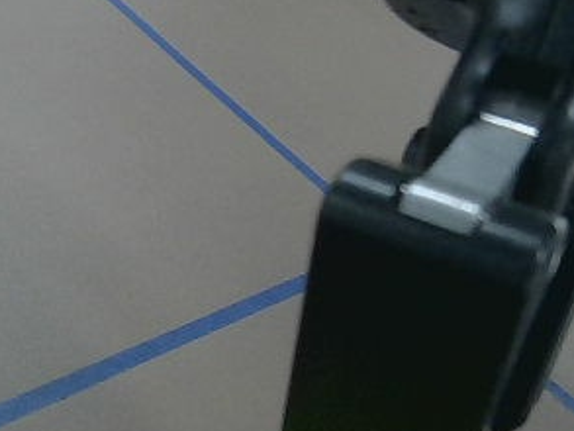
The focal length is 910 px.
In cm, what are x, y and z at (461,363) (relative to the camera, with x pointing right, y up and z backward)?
(2.3, -2.0, -12.0)

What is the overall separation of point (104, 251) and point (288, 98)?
0.776ft

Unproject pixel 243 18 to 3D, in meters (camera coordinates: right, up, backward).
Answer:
(-0.034, 0.154, -0.726)

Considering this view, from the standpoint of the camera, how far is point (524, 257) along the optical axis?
0.372 feet

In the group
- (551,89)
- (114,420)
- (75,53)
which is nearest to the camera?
(551,89)

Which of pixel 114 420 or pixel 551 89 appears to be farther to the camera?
pixel 114 420

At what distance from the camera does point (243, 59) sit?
67.5cm

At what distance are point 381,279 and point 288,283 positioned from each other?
0.375m

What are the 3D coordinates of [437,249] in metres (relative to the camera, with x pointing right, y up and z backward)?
(0.019, -0.004, -0.116)

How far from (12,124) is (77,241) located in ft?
0.327

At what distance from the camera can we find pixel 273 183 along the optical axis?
56.4 cm

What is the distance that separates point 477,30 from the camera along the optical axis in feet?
0.476

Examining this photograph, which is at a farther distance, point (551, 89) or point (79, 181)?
point (79, 181)

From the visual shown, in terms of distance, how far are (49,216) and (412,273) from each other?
0.375 m

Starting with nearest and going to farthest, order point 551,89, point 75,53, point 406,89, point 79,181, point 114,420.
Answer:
1. point 551,89
2. point 114,420
3. point 79,181
4. point 75,53
5. point 406,89

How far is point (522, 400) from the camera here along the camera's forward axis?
5.70 inches

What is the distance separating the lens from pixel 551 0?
144mm

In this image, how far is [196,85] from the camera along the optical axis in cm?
62.3

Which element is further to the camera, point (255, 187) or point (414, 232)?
point (255, 187)

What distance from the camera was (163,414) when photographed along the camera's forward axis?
1.286ft

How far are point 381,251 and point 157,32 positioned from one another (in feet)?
1.867

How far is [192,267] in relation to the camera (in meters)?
0.475

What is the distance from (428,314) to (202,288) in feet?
1.156
